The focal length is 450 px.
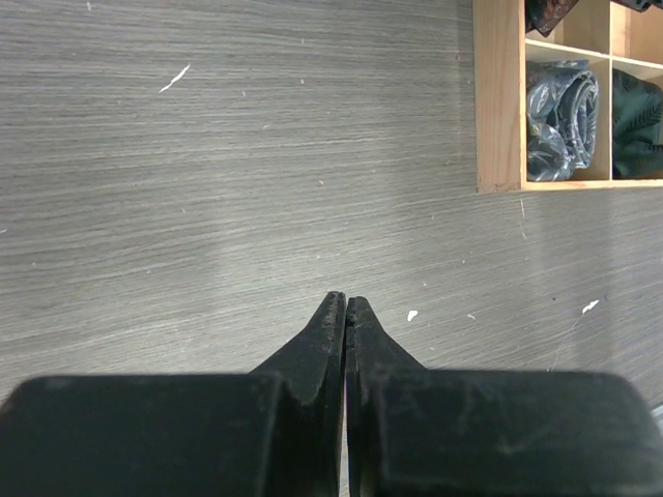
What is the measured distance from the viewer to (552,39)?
0.403m

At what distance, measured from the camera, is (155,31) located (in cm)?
26.8

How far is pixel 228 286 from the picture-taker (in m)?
0.297

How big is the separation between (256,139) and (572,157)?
0.250 meters

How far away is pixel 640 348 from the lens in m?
0.508

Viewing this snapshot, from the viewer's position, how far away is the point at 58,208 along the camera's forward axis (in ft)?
0.831

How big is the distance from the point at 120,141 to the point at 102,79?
3.5cm

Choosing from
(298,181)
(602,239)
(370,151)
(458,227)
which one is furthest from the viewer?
(602,239)

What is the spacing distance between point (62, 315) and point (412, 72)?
292 mm

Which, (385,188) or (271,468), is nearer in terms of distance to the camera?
(271,468)

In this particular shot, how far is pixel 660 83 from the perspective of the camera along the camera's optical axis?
0.420 metres

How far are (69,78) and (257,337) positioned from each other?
18.9 centimetres

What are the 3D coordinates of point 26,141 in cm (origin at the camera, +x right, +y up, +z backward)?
(-16.3, 5.7, -24.5)

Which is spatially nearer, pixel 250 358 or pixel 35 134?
pixel 35 134

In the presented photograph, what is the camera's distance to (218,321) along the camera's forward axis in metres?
0.296

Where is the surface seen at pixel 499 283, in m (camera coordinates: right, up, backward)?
(0.155, -0.032, -0.403)

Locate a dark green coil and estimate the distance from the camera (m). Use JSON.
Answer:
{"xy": [642, 124], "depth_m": 0.395}

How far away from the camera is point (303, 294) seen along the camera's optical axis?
1.049 feet
